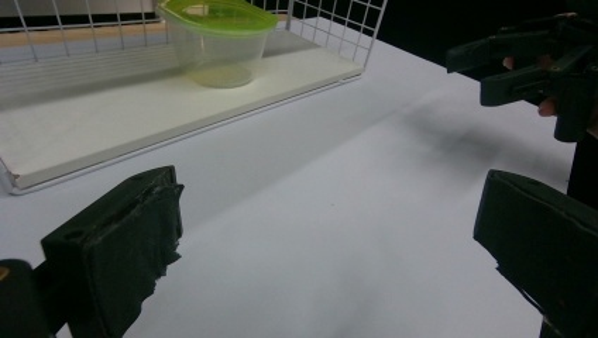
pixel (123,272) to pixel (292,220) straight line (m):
0.149
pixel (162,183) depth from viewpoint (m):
0.080
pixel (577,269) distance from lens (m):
0.064
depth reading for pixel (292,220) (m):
0.209
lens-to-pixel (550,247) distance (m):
0.069
